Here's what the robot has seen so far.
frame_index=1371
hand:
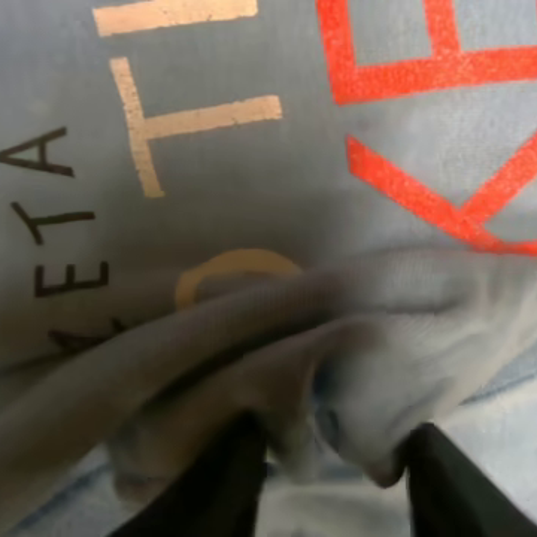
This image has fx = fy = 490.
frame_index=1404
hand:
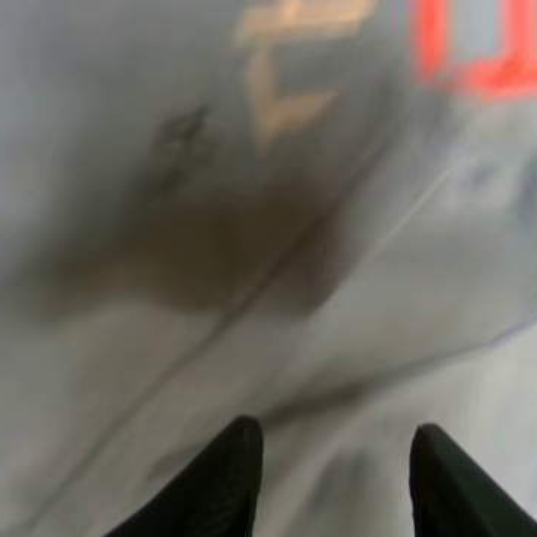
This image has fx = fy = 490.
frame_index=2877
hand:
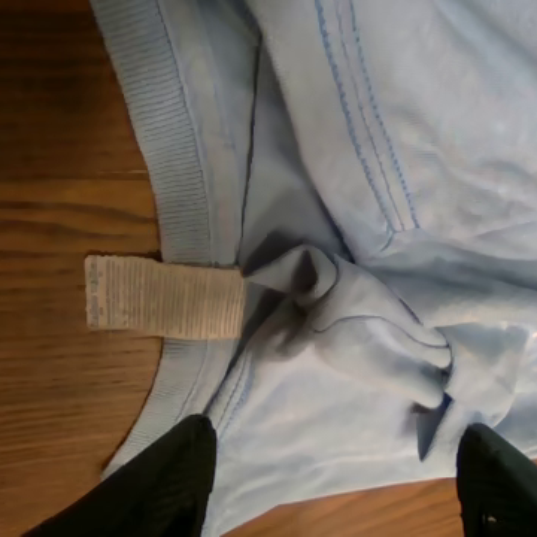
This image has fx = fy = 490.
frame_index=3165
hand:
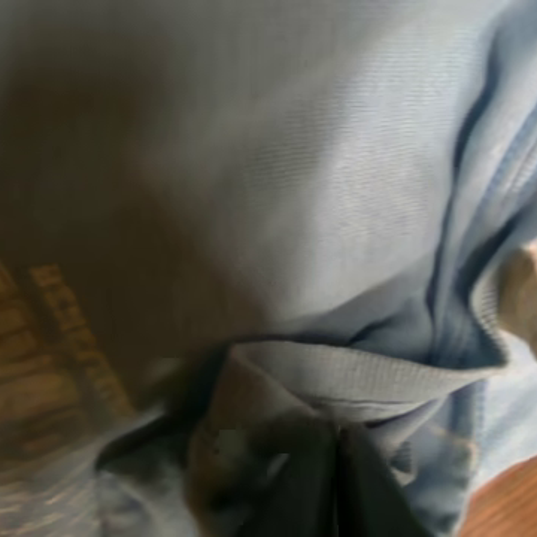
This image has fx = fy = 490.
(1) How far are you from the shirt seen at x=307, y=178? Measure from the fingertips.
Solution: 51 millimetres
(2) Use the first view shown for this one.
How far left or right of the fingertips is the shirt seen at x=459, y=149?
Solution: right 28 millimetres
